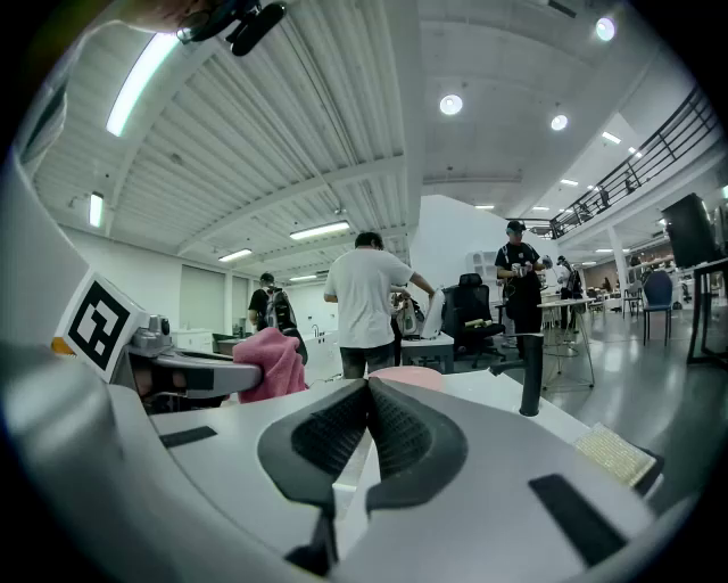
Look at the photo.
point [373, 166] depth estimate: 1.92 m
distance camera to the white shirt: 1.20 m
